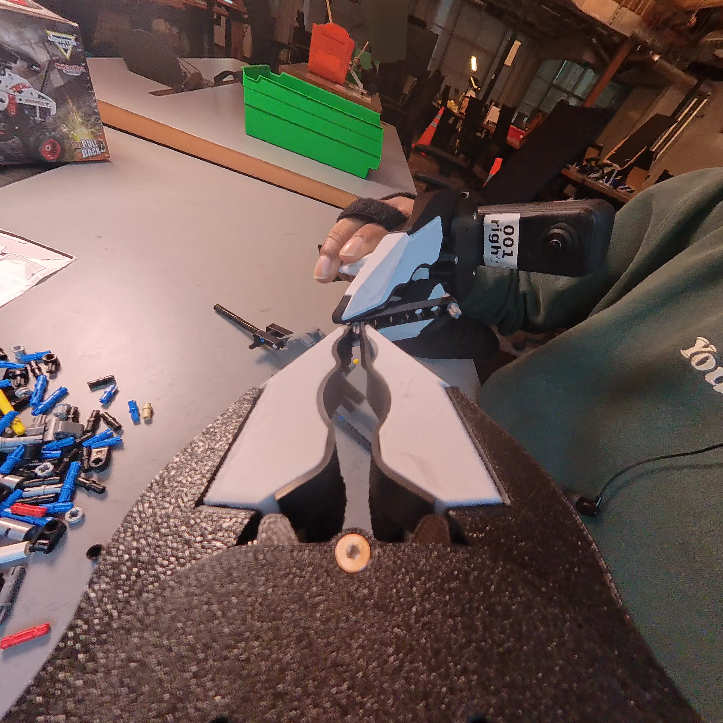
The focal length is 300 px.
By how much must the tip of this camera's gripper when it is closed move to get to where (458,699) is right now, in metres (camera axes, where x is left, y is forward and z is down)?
(-0.012, -0.115, 0.057)

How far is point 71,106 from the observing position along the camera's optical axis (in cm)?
38.2

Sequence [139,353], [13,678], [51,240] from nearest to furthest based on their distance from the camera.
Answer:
[13,678], [139,353], [51,240]

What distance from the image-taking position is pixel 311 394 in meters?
0.09

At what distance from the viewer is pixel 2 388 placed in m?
0.20

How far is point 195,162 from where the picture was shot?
1.782 feet

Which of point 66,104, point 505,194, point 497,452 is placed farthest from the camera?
point 505,194

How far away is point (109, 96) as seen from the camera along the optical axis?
0.53m

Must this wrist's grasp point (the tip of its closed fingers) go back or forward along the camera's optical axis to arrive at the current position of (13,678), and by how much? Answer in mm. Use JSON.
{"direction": "back", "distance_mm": 21}

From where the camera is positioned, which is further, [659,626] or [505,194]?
[505,194]

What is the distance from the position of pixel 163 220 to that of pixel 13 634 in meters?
0.41

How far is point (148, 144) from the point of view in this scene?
533 millimetres

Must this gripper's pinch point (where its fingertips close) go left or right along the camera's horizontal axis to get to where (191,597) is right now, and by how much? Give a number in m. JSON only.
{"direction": "left", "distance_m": 0.026}

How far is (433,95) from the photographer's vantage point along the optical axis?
8.740 feet

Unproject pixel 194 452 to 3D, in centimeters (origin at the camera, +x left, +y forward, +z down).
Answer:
(4.1, 7.5, 2.2)

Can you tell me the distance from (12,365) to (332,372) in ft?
0.84

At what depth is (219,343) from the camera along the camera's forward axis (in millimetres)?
288

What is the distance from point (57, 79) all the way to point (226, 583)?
59.2 centimetres

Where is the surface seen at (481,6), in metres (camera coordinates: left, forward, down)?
(-1.811, 4.580, -5.353)

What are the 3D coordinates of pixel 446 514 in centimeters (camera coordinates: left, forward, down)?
(-1.8, 6.3, 3.2)

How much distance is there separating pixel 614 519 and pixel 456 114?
5.72 m

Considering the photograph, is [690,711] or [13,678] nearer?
[690,711]

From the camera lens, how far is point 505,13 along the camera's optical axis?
4.53m

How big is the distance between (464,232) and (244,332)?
0.22 meters

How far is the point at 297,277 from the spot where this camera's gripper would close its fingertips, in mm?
282

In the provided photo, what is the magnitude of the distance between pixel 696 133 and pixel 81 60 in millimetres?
6892

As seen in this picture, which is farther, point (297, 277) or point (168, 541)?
point (297, 277)
